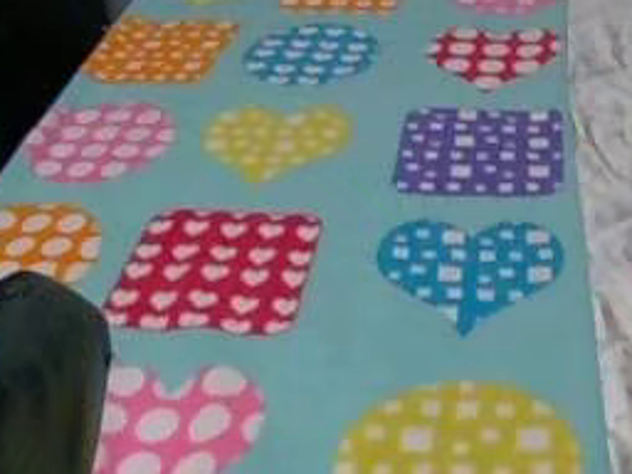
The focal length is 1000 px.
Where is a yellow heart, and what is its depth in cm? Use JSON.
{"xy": [262, 141], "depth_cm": 85.8}
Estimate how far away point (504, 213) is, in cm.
75.4
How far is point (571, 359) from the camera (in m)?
0.620
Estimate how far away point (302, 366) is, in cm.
62.9
